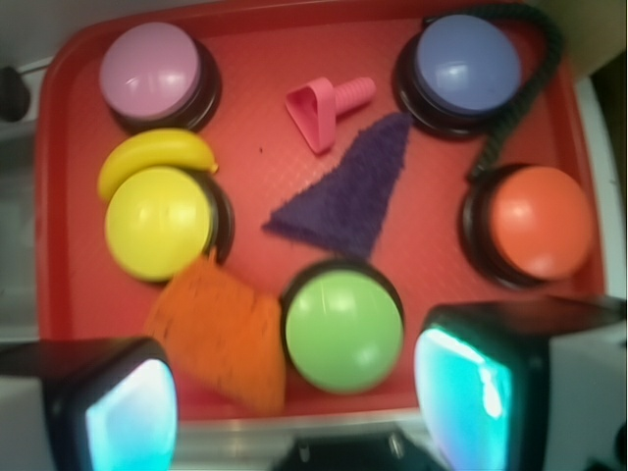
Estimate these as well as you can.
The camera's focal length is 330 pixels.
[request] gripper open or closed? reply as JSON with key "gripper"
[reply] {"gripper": "open"}
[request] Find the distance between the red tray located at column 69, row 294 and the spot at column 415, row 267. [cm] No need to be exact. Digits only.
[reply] 25
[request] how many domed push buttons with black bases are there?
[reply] There are five domed push buttons.
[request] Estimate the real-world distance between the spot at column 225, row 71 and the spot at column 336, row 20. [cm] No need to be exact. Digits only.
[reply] 9
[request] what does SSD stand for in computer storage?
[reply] Solid-state drive
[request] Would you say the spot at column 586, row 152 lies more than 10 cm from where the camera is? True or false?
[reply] True.
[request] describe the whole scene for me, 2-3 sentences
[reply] A red tray seen from above holds round domed buttons with black bases, in pink, blue, yellow, orange-red and green. Among them are a purple cloth, an orange cloth, a pink plastic piece, a yellow curved piece and a dark green cord lying over the tray's edge. Gripper fingers with glowing blue-green pads show at the bottom.
